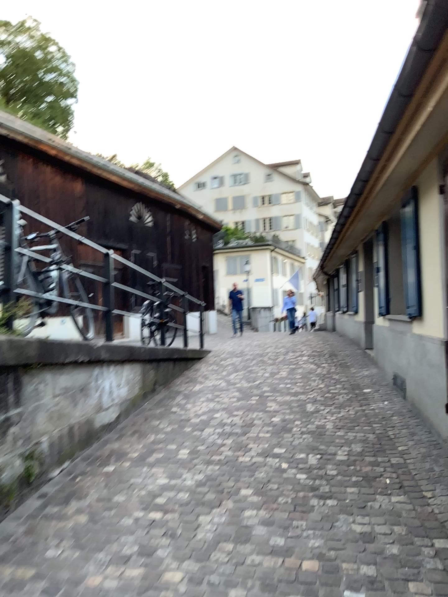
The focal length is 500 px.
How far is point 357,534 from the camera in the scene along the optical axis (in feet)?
9.06

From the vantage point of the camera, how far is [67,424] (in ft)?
13.1

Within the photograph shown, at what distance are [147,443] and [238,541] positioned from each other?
1.83 m

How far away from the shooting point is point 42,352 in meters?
3.56

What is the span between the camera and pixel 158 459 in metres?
3.97

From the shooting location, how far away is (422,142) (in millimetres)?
3764

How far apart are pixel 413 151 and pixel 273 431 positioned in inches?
107

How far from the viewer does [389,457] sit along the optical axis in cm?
386

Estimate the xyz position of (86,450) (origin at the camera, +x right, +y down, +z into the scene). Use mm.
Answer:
(-1171, 1355, 4258)

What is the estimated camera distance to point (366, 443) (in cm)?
420

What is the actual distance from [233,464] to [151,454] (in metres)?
0.72

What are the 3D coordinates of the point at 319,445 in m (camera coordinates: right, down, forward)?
(0.81, 1.29, 4.18)

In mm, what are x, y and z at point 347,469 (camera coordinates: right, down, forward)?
(919, 1303, 3664)

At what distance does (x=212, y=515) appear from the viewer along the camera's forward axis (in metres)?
3.02

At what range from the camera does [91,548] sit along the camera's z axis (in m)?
2.68

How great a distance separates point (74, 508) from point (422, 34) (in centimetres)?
342
